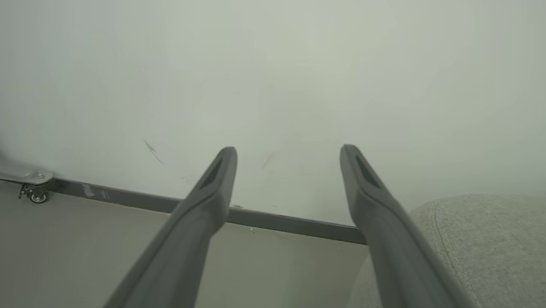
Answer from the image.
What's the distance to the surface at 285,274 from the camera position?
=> Its depth is about 53.1 centimetres.
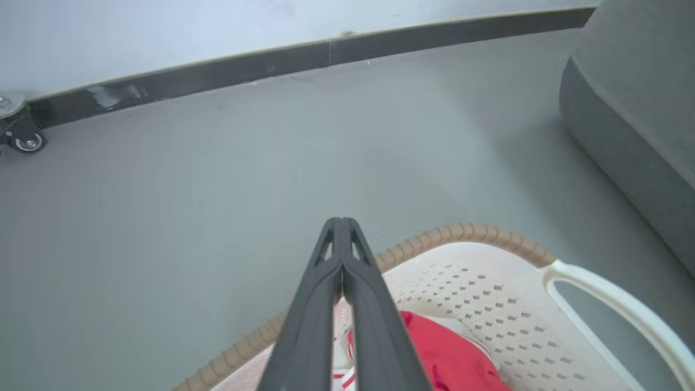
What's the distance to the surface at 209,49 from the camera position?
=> Its depth is about 38.5 centimetres.
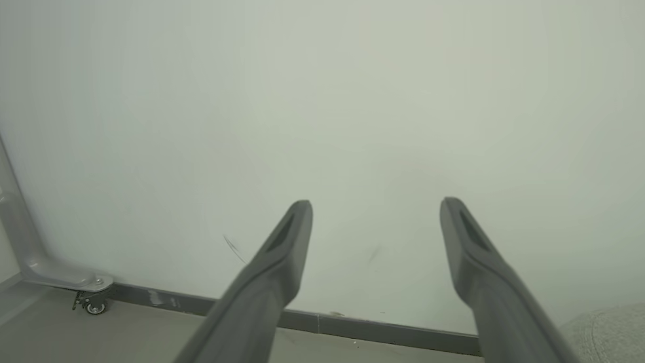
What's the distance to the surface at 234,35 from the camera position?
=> Its depth is about 49.4 centimetres.
